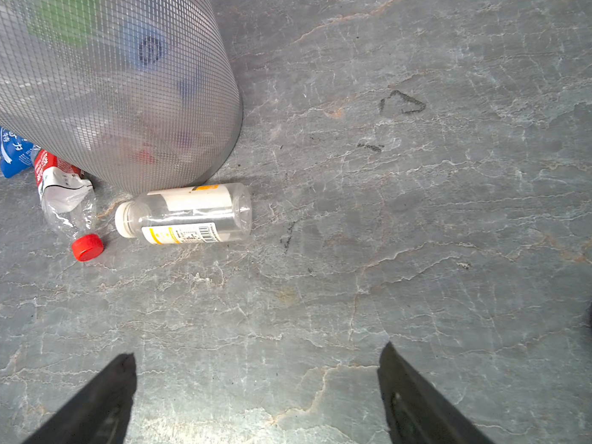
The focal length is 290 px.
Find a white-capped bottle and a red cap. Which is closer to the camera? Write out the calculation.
White-capped bottle: pixel (205, 213), depth: about 28.8 cm
Red cap: pixel (86, 248), depth: about 34.3 cm
Depths: 28.8 < 34.3
Closer: white-capped bottle
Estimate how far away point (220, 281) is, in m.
0.318
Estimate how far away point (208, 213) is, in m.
0.287
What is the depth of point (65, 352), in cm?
33.5
